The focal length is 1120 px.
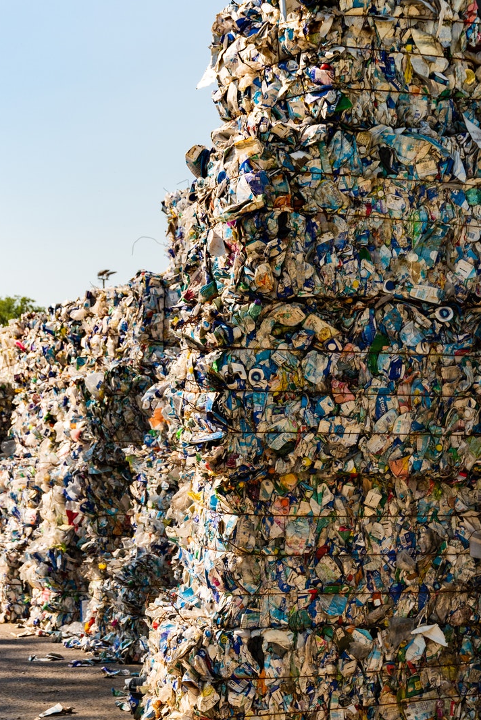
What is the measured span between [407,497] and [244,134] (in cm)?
216

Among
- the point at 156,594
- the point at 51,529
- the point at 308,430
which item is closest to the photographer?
the point at 308,430

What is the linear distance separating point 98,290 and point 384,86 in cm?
533

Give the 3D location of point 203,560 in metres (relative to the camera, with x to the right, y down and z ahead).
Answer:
(-0.20, 1.08, 6.04)

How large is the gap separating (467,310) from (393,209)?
71cm

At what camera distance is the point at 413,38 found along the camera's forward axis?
616 centimetres

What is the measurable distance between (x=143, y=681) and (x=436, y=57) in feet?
14.4

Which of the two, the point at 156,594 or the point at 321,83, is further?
the point at 156,594

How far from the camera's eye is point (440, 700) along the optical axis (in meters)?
6.14

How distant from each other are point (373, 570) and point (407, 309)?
4.68 feet

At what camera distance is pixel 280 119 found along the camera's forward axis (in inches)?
236

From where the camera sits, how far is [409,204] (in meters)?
6.13

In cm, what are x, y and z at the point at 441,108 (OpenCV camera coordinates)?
(112, -140, 626)

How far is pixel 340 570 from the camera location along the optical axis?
5987mm

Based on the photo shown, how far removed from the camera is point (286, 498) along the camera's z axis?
5935 millimetres

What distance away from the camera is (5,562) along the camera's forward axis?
12.4 m

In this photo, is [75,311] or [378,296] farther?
[75,311]

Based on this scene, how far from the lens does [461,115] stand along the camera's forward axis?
6.30 metres

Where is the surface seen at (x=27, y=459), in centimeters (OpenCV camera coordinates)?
(-235, 110, 1242)

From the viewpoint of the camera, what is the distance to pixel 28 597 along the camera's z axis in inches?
477

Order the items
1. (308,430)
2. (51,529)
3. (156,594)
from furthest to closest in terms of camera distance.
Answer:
(51,529) > (156,594) > (308,430)

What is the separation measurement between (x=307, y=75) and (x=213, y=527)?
2449 mm

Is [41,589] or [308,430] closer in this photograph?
[308,430]
